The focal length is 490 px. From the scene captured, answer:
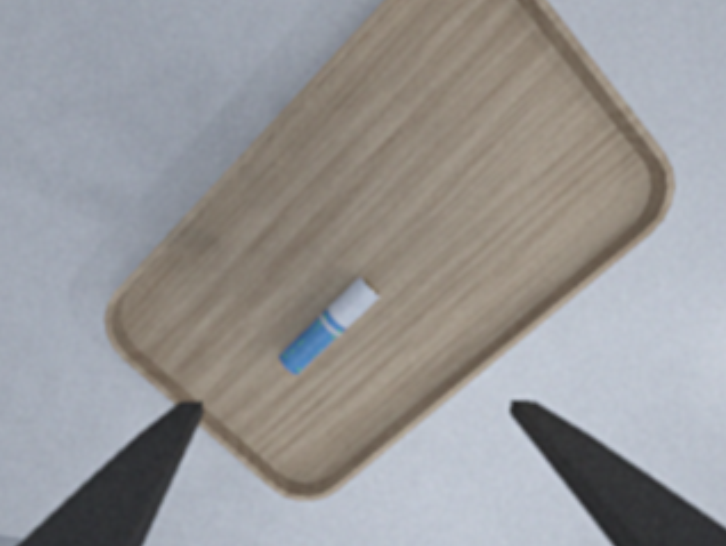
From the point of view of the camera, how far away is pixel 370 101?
0.562 ft

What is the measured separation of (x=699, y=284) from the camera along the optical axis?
196 millimetres

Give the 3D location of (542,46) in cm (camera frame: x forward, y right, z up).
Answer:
(17.2, 5.7, 7.3)

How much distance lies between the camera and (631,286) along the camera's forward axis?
0.195 m

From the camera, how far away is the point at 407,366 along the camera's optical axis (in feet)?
0.630

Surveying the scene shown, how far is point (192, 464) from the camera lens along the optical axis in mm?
198

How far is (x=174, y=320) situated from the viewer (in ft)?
0.596

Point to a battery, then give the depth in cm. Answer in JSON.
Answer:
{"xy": [329, 325], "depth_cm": 17.6}

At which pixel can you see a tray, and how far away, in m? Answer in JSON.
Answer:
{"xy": [407, 199], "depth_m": 0.179}

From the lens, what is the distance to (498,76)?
0.568ft

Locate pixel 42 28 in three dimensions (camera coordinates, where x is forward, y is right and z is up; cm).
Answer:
(16.1, -11.0, 8.3)

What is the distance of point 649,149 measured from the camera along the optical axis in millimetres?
174
